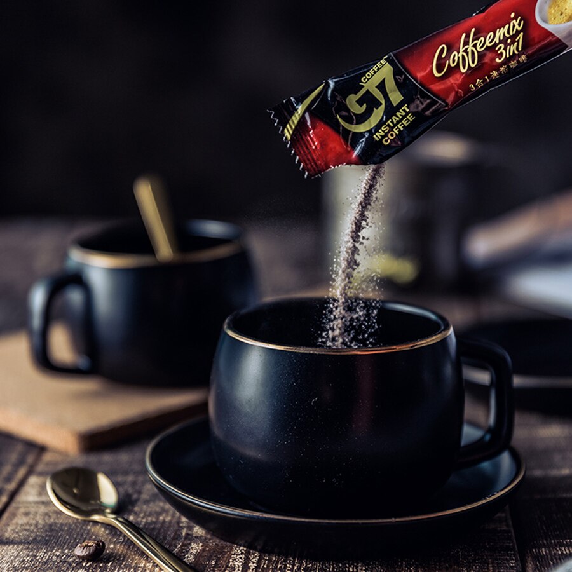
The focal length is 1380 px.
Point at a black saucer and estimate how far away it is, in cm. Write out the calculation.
Pixel: (321, 537)
Opposite edges: (153, 483), (496, 511)
Span in pixels = sqrt((496 - 153)**2 + (511 - 483)**2) = 344 px
Actual span ~ 13.1 cm
Depth = focal length * actual span / span in pixels = 1380 * 13.1 / 344 = 52.6 cm
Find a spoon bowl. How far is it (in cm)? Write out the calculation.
Pixel: (82, 492)
Opposite edges: (47, 484), (118, 501)
Span in pixels = sqrt((118 - 47)**2 + (501 - 484)**2) = 73 px
Actual span ~ 3.1 cm
Depth = focal length * actual span / span in pixels = 1380 * 3.1 / 73 = 58.6 cm
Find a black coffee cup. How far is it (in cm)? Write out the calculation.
Pixel: (346, 408)
Opposite edges: (209, 410), (511, 408)
Span in pixels = sqrt((511 - 209)**2 + (410 - 408)**2) = 302 px
Actual span ~ 11.4 cm
Depth = focal length * actual span / span in pixels = 1380 * 11.4 / 302 = 52.1 cm
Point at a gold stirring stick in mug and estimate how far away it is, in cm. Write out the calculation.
Pixel: (156, 216)
Opposite edges: (144, 175), (169, 261)
Span in pixels = sqrt((169 - 144)**2 + (261 - 175)**2) = 90 px
Actual span ~ 5.1 cm
Depth = focal length * actual span / span in pixels = 1380 * 5.1 / 90 = 78.2 cm
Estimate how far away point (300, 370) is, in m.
0.514
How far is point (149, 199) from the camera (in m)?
0.773
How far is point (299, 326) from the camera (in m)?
0.580
